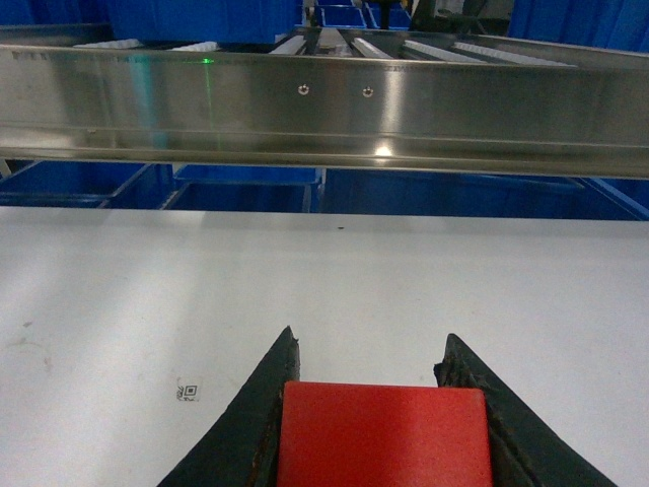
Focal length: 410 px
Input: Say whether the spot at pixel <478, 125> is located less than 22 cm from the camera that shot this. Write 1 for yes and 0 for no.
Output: 0
